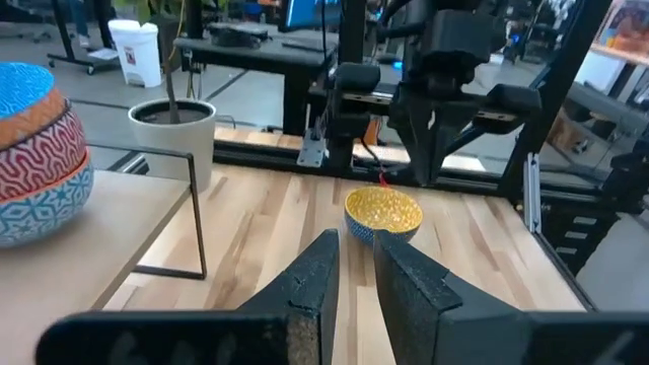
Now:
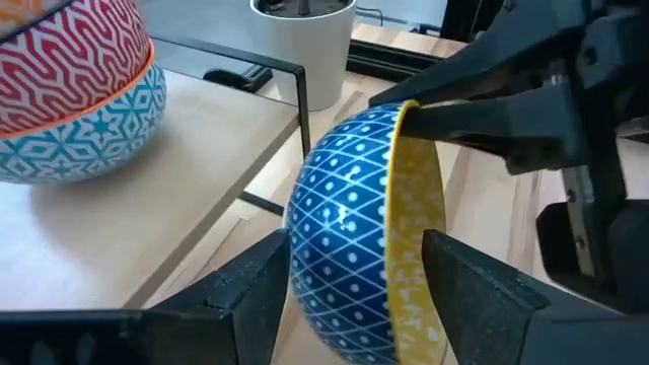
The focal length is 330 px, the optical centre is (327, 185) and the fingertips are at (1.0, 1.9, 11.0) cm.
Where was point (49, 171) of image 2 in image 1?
[14, 230]
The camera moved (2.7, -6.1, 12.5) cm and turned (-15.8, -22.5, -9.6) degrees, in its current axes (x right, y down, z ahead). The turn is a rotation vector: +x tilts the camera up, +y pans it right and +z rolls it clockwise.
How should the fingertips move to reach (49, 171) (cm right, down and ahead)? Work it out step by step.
Match in image 1: (14, 230)
Lens distortion: small
Without the rotation = (14, 230) rotated by (15.8, 22.5, 9.6) degrees = (202, 105)
Disparity in x = 202 - 49 = 153 px
Pixels from centre = 202 - 327 = -125 px
Depth = (focal length * move right - pixels from centre * move ahead) / disparity = (330 * 2.7 - (-125) * 12.5) / 153 = (891 - (-1562.5)) / 153 = 2453.5 / 153 = 16.0 cm
Right of the camera ≈ -13.7 cm
Down from the camera ≈ -0.7 cm
Offset = (right, down, depth) - fingertips = (-13.7, -0.7, 16.0) - (1.0, 1.9, 11.0) = (-14.7, -2.6, 5.0) cm
Would closing now pinch that exact spot? no
